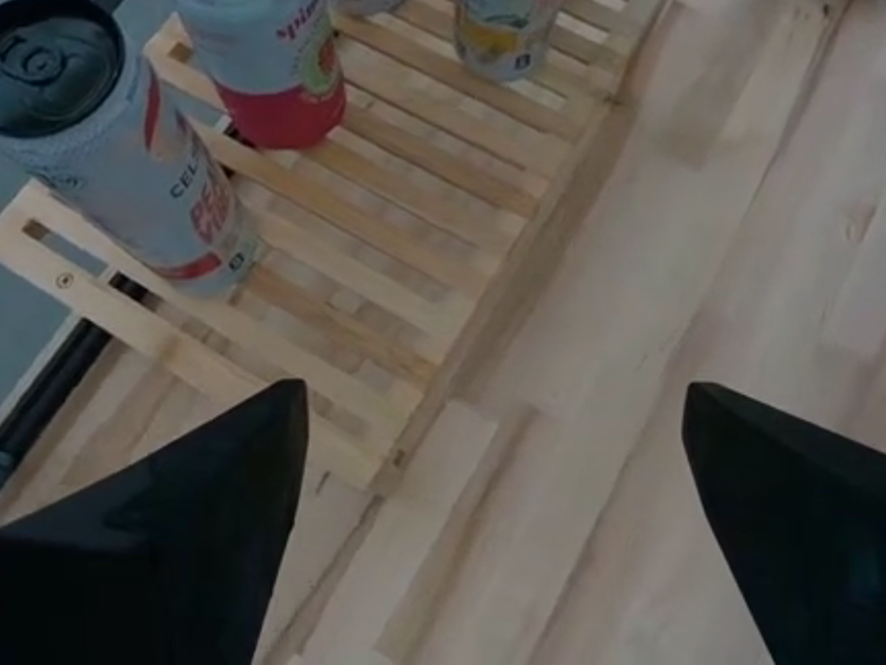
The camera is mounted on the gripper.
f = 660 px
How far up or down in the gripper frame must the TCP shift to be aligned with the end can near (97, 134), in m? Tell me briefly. 0.034 m up in the wrist view.
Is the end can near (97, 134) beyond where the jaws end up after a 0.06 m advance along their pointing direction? yes
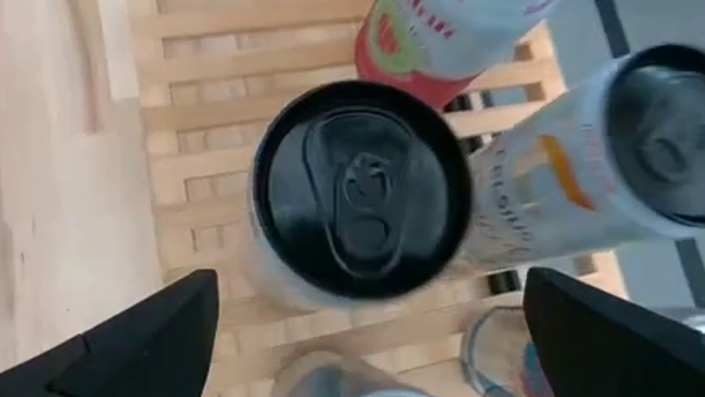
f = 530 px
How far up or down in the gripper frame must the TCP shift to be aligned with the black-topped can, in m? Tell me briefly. 0.009 m up in the wrist view.
